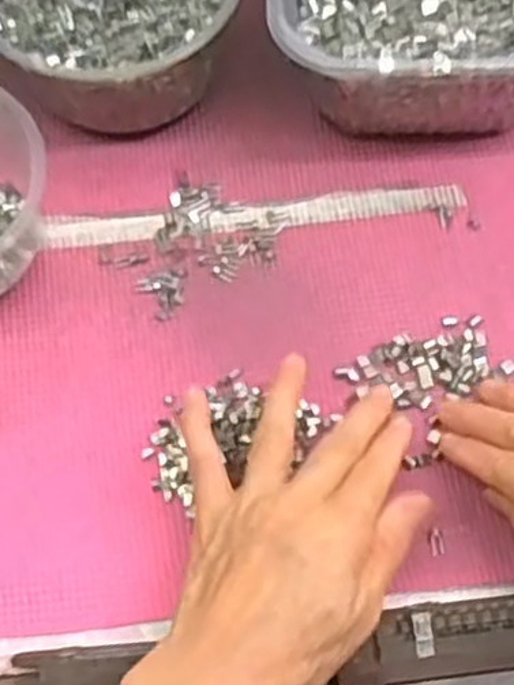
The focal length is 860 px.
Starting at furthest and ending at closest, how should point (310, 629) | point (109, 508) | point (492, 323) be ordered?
1. point (492, 323)
2. point (109, 508)
3. point (310, 629)

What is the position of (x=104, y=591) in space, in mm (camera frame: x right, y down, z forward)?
(-71, 116, 395)

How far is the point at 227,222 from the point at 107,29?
0.116 metres

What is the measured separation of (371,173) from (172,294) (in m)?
0.131

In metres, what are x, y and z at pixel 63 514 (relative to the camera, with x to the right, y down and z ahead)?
(-0.092, 0.082, 0.411)

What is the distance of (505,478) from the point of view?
1.200 feet

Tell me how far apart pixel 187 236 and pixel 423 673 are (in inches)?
10.06

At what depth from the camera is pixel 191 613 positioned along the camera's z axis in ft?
1.086

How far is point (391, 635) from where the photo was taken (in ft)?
1.204

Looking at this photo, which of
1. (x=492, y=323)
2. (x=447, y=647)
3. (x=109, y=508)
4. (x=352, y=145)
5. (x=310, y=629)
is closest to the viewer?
(x=310, y=629)

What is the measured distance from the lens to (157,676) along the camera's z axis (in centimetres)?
31.5

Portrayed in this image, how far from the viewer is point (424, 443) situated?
0.417 m

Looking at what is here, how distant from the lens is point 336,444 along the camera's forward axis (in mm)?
376

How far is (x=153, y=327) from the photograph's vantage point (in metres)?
0.454

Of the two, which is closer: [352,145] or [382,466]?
[382,466]

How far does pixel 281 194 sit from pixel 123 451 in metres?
0.170

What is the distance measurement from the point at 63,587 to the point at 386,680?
15.5 centimetres

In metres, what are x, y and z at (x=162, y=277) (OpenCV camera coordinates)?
(-0.048, -0.032, 0.465)

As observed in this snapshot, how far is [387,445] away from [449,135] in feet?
0.676

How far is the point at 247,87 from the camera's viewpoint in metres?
0.515

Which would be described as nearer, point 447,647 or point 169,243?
point 447,647

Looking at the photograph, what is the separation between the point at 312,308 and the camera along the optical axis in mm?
457
